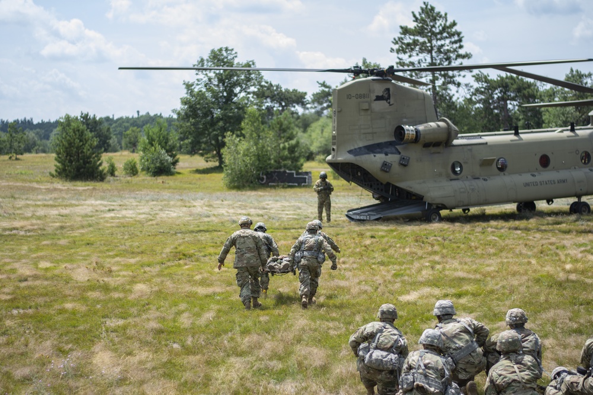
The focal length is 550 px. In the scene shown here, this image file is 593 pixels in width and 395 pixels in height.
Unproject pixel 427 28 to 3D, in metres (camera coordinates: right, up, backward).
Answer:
(12.99, 16.72, -54.66)

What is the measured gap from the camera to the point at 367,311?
11617 mm

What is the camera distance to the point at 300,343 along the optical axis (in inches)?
392

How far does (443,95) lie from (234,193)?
1202 inches

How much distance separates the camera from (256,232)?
12.0 m

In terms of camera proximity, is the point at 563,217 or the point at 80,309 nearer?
the point at 80,309

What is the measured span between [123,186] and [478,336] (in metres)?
36.6

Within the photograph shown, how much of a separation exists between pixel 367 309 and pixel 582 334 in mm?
4074

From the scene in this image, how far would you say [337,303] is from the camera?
1220 cm

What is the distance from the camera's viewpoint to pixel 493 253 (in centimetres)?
1638

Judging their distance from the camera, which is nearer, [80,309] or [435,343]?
[435,343]

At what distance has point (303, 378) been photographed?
340 inches

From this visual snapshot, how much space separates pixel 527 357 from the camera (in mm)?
6914

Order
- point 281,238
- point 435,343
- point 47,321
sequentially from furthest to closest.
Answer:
point 281,238, point 47,321, point 435,343

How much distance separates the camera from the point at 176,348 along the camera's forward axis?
32.5ft

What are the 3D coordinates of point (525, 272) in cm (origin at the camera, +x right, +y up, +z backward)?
(584, -192, -1412)

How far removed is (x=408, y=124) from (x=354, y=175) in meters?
2.94

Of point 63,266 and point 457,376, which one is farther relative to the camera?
point 63,266

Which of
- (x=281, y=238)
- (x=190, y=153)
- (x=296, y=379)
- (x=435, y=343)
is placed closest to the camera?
(x=435, y=343)

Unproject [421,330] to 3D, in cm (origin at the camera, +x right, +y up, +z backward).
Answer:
(238, -253, -1049)

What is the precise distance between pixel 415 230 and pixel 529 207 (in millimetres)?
7939

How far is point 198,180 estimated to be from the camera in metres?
52.3

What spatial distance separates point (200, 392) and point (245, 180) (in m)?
35.2
